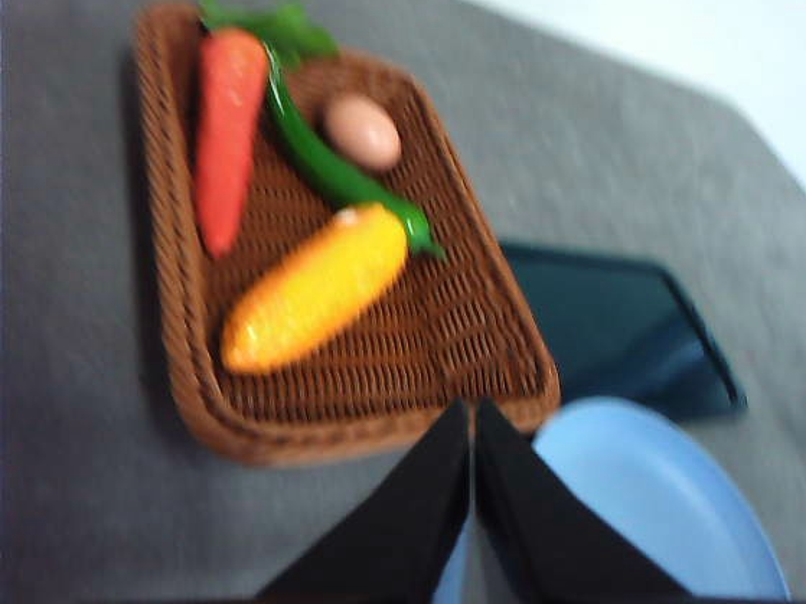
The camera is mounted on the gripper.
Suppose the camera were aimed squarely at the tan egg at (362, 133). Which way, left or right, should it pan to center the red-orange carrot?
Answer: Left.
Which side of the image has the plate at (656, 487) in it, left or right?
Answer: Right.
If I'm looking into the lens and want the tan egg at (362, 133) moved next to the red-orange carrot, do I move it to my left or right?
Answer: Right.
